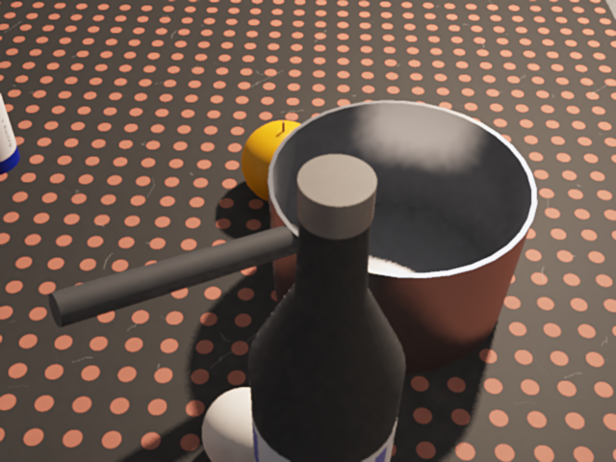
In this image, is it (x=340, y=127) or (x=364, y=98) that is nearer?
(x=340, y=127)

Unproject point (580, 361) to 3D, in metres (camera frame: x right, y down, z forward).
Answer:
(0.213, 0.102, 0.600)

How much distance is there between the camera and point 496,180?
0.63 metres

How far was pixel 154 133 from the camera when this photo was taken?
31.36 inches

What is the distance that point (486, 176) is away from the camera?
25.32 inches

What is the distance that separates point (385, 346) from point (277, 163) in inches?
10.95

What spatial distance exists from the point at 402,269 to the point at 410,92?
0.27 m

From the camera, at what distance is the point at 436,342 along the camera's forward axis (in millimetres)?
563

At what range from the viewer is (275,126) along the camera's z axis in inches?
27.21

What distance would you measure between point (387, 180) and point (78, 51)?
0.43m

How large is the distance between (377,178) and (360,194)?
421 mm

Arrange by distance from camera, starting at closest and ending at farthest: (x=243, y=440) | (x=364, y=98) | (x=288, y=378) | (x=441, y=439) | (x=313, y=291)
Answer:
(x=313, y=291), (x=288, y=378), (x=243, y=440), (x=441, y=439), (x=364, y=98)

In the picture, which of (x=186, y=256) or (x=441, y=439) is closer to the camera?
(x=186, y=256)

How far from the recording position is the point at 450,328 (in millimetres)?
557

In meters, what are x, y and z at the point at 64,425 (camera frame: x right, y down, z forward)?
(-0.175, 0.140, 0.552)

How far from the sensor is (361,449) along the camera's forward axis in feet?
1.19

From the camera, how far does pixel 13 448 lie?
0.54 metres
